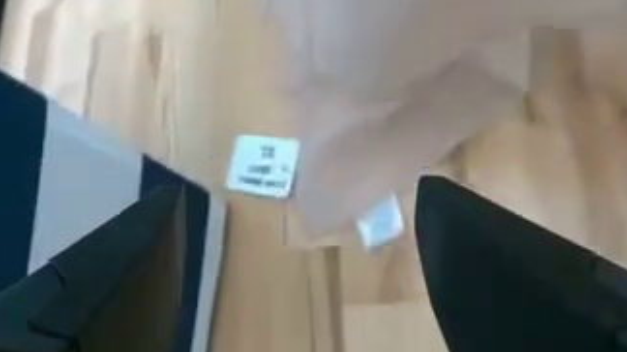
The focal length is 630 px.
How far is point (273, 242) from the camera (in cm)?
36.0
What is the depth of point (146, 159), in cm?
31.8
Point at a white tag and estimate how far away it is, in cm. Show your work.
Pixel: (268, 155)
Endpoints: (259, 193), (266, 138)
Apparent span = √((266 - 259)² + (193 - 138)²) = 55 px
True span ≈ 3.4 cm
Distance = focal length · true span / apparent span = 630 · 3.4 / 55 = 38.9 cm
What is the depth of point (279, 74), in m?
0.398
